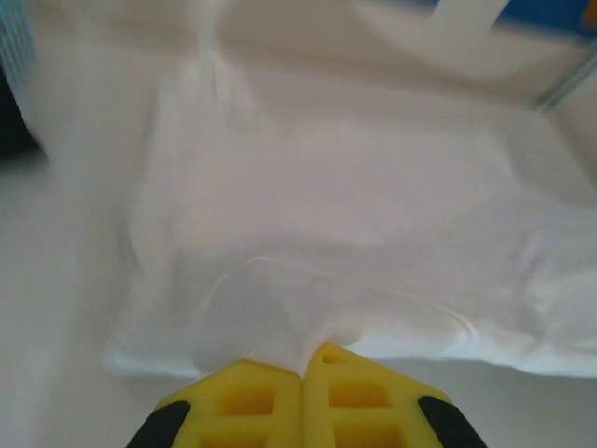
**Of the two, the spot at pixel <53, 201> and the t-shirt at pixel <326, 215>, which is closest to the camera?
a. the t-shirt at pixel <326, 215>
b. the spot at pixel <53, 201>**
b.

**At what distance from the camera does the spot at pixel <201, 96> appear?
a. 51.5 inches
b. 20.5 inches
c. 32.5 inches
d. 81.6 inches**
b.

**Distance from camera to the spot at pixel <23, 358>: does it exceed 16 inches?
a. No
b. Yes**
a.

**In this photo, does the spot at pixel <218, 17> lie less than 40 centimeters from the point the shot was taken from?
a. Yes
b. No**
b.

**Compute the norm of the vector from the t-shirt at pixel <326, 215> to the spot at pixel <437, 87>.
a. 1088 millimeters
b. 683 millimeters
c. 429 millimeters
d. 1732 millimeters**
c.

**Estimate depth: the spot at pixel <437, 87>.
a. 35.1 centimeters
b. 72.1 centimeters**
b.

